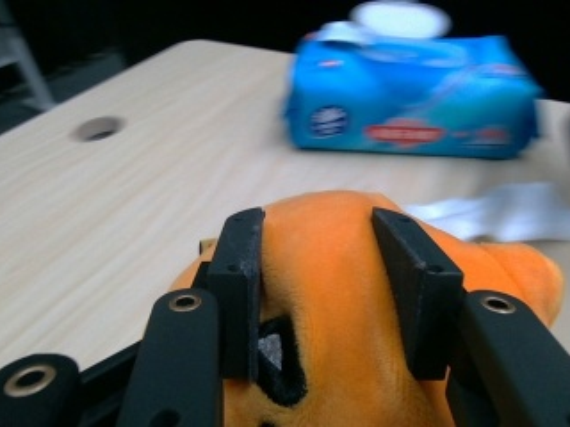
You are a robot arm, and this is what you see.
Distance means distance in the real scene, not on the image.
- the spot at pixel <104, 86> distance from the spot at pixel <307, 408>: 49 cm
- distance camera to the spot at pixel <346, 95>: 30 cm
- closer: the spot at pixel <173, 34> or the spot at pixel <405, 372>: the spot at pixel <405, 372>
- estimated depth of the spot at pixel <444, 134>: 31 cm
